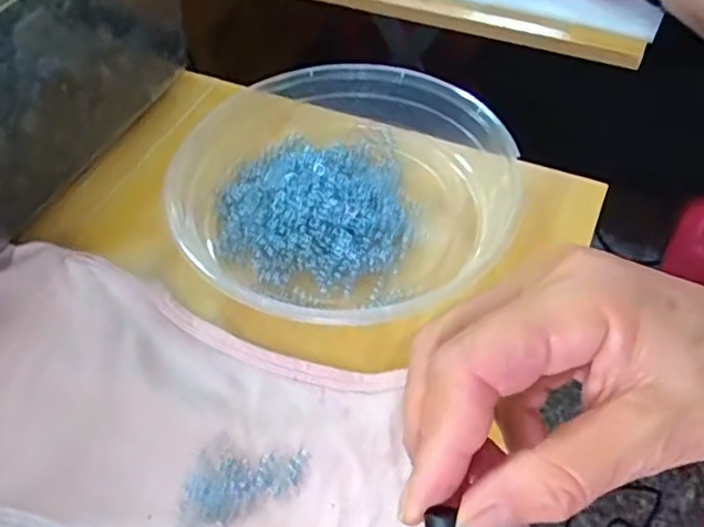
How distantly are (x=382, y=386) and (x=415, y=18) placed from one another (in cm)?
44.4

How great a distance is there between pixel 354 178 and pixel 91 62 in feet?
0.607

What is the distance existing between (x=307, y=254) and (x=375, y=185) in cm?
6.5

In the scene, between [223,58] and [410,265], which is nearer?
[410,265]

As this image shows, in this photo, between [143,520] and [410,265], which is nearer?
[143,520]

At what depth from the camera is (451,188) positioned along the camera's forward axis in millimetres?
412

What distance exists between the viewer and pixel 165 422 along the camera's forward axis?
320 millimetres

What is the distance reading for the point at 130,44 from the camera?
0.446 metres

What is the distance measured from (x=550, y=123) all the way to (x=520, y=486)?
56.3 centimetres

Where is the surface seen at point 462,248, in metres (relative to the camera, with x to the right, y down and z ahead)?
(0.066, -0.009, 0.384)

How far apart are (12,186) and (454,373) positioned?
0.300 meters

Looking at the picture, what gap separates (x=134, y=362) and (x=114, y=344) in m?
0.016

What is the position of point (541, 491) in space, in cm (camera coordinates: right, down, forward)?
(5.0, 6.0, 16.8)

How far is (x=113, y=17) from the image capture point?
46.1 centimetres

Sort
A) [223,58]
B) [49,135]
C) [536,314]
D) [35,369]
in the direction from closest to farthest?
[536,314]
[35,369]
[49,135]
[223,58]

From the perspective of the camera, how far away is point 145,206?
1.432 feet

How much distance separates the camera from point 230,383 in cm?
33.2

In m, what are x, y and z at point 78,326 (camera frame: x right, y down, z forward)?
(-0.151, 0.034, 0.352)

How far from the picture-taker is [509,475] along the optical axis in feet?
0.559

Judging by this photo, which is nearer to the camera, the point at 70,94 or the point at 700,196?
the point at 70,94

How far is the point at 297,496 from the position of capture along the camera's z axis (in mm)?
295

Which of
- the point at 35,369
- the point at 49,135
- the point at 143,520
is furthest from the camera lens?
the point at 49,135

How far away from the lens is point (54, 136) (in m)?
0.382
